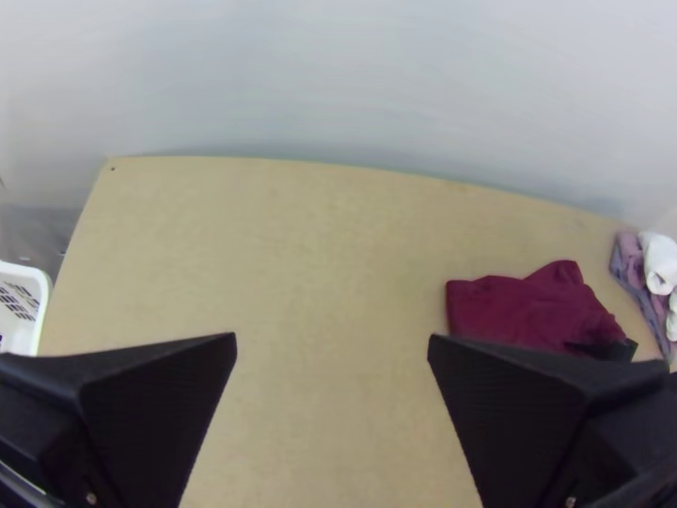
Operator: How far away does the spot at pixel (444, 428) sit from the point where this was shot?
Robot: around 0.324 m
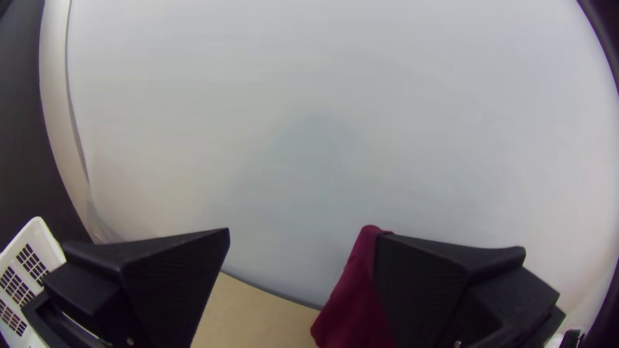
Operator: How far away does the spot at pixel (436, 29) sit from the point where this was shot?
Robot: around 0.140 m
